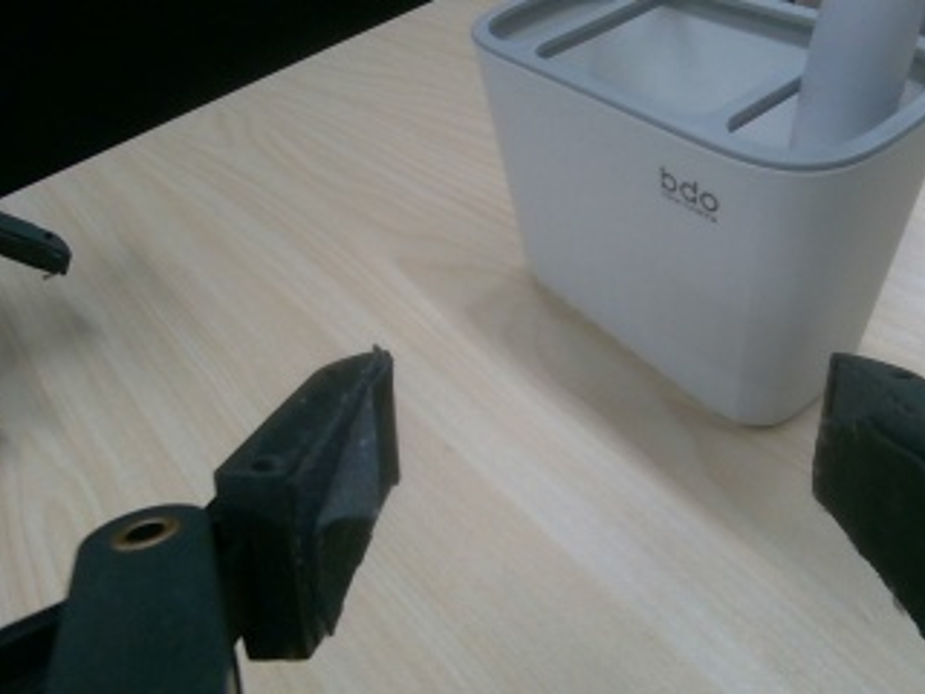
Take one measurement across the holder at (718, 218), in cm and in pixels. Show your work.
Physical size ≈ 14.3 cm
Opposite edges: (515, 212), (909, 212)
Size in pixels = 909 - 515 = 394 px
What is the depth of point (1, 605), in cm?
21.8
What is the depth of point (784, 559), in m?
0.196
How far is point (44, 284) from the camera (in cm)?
34.3
